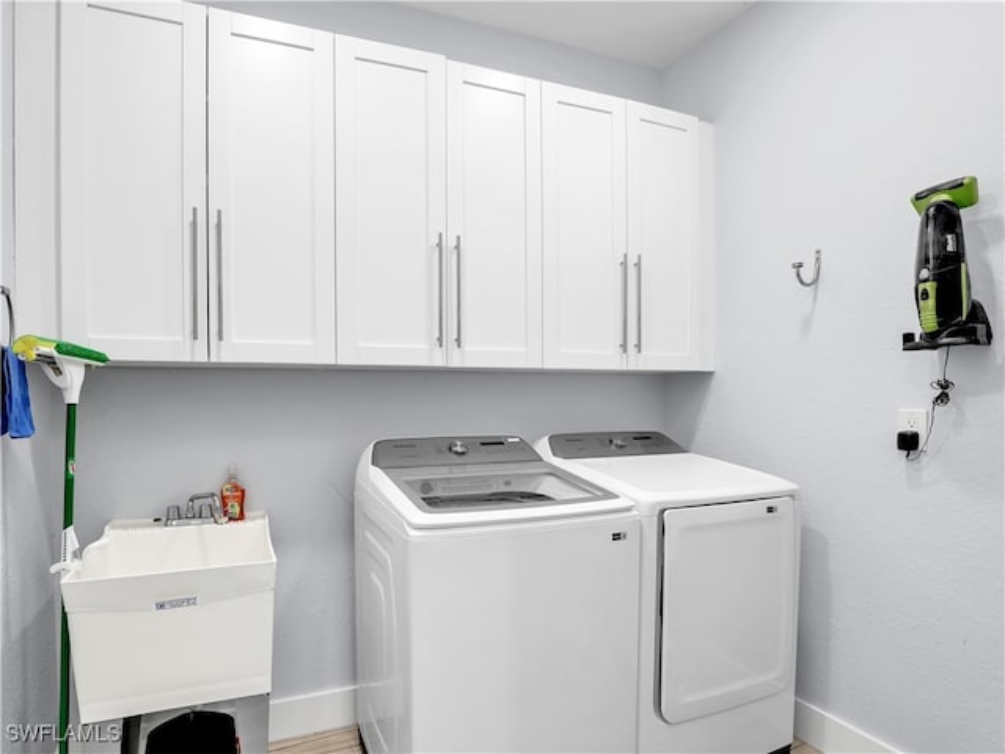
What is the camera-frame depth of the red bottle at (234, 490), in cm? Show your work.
Edge pixels: (232, 465), (232, 521)
Physical size parallel to the image plane ≈ 18.6 cm
Size in pixels = 521 - 465 = 56 px
Focal length ≈ 590 px
Distance = focal length * physical size / size in pixels = 590 * 18.6 / 56 = 196.0 cm
